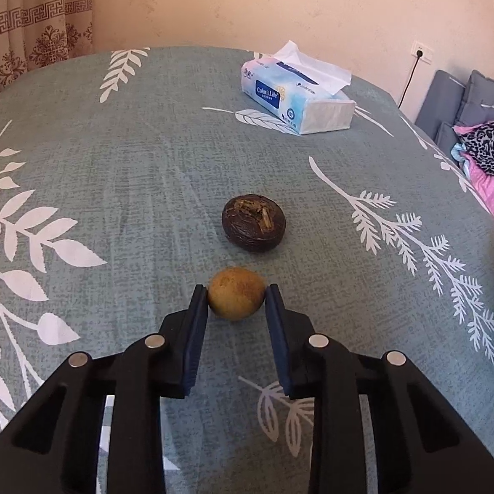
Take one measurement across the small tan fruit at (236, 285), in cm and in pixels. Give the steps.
Real size ≈ 2.6 cm
Endpoints: (236, 266), (236, 321)
Size in the image = 321 − 266 = 55 px
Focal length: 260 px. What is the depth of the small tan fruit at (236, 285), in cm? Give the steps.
Distance from the camera = focal length × real size / size in the image = 260 × 2.6 / 55 = 12.3 cm
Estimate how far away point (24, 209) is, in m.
0.150
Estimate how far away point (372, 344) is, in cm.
13.0
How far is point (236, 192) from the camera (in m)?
0.192
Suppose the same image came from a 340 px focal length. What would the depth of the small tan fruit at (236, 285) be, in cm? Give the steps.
Distance from the camera = focal length × real size / size in the image = 340 × 2.6 / 55 = 16.1 cm
